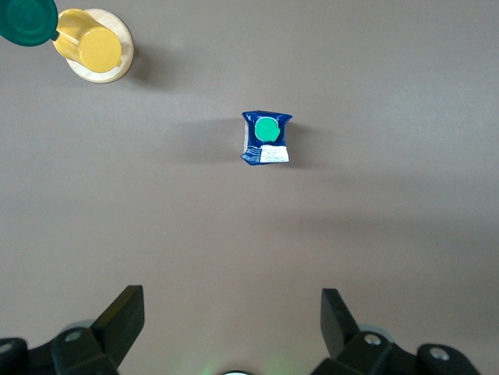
To be in line with the milk, the fingertips should slide 0.031m right.
The approach depth from the fingertips to the milk is about 0.248m.
On the wrist cam picture, the milk is away from where the fingers aim, vertically, by 0.110m up.
